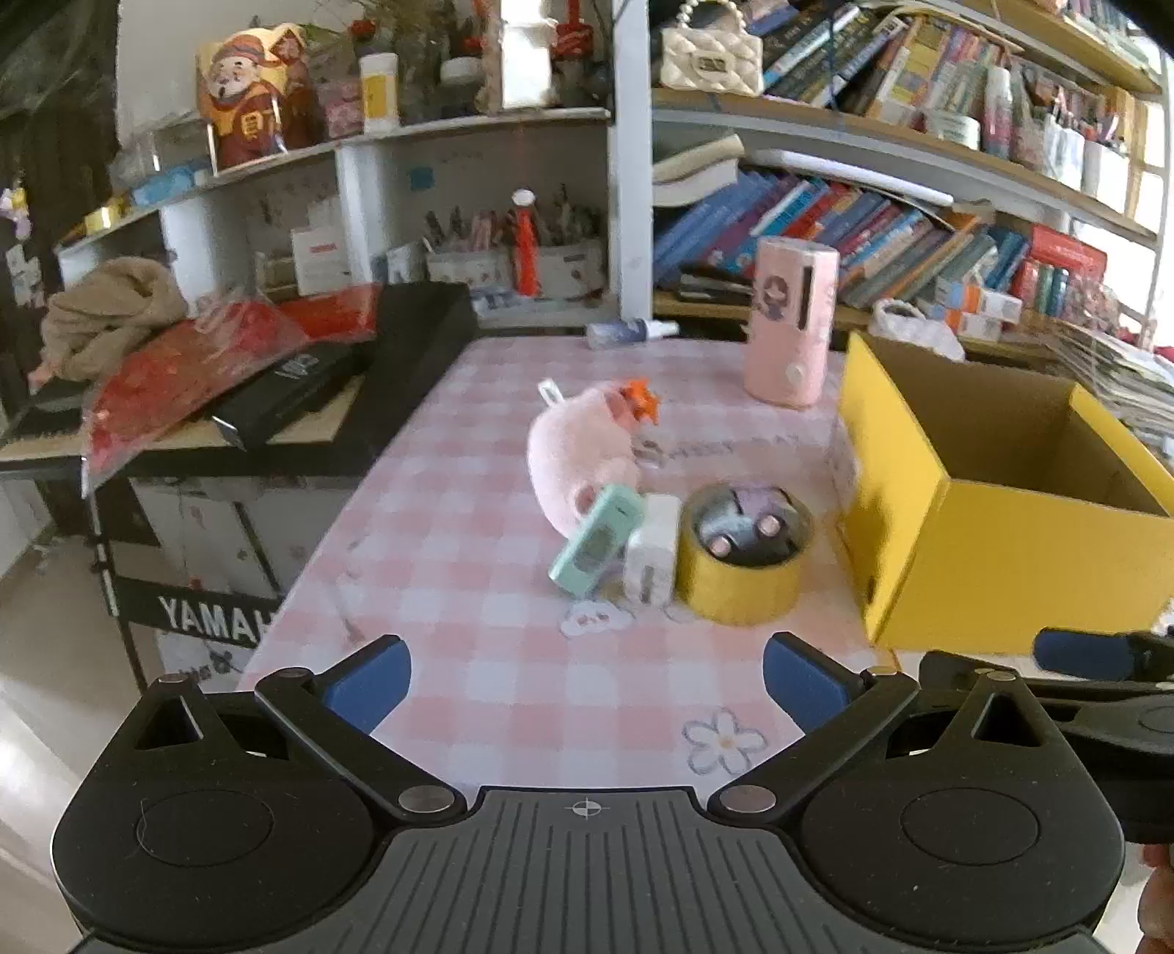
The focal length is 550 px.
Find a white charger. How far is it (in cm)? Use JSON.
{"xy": [653, 547], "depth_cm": 29.3}
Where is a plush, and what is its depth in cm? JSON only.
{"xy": [574, 459], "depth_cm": 33.6}
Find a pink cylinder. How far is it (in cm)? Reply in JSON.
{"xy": [789, 323], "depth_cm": 47.0}
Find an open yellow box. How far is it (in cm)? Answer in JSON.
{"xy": [1006, 544], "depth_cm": 21.9}
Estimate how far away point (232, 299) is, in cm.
67.9
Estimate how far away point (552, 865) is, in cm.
4.9
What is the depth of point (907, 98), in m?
0.507
